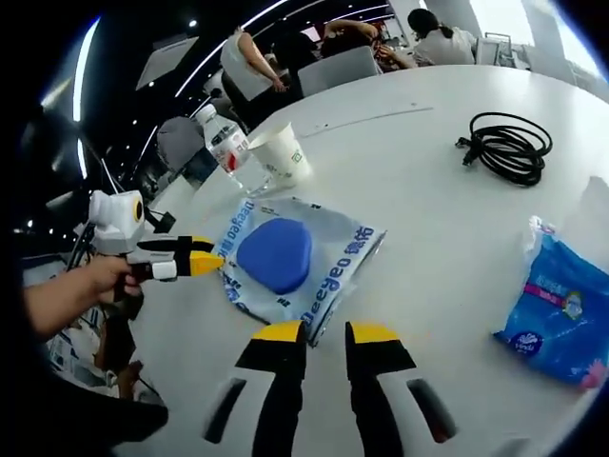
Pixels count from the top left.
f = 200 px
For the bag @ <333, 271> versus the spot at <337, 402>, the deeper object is the bag @ <333, 271>.
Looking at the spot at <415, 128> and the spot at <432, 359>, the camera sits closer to the spot at <432, 359>.
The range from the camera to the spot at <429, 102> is 12.7 inches.
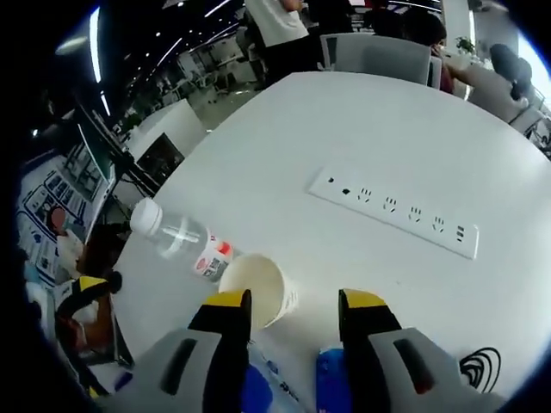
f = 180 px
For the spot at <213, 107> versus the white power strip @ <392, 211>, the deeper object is the spot at <213, 107>.
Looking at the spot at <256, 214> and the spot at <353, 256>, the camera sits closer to the spot at <353, 256>.
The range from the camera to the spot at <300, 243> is 10.5 inches.
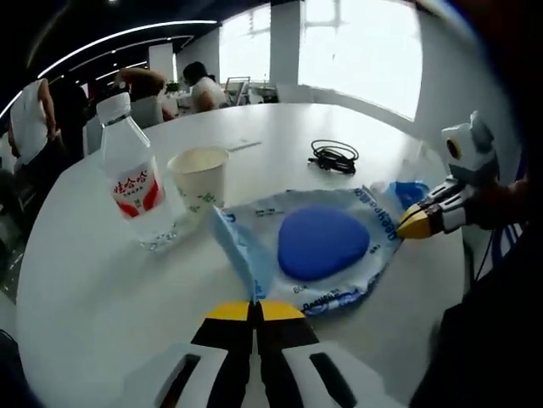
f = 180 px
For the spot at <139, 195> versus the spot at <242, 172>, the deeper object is the spot at <242, 172>.
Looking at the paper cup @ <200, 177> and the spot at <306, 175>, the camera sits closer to the paper cup @ <200, 177>.
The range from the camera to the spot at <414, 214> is 6.4 inches.
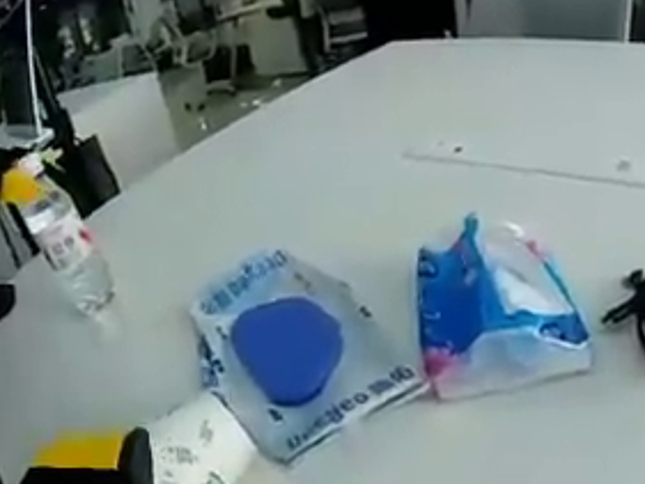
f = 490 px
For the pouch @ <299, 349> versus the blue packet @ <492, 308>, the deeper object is the pouch.
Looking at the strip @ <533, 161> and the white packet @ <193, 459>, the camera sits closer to the white packet.
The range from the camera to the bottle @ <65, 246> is 17.5 inches.
